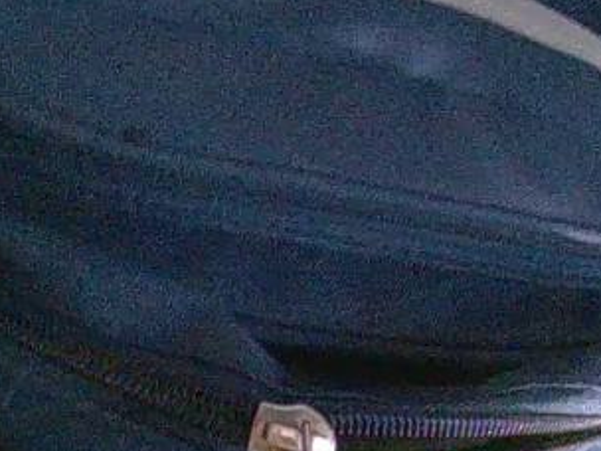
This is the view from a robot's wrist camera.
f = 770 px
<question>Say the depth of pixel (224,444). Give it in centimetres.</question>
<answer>12.3 cm</answer>
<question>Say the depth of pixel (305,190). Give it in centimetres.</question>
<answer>16.4 cm</answer>
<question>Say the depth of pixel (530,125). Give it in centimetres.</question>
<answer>20.7 cm</answer>
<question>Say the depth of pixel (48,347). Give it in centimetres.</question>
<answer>12.6 cm</answer>
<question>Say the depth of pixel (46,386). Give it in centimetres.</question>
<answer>12.3 cm</answer>
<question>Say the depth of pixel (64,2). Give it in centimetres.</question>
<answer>15.8 cm</answer>
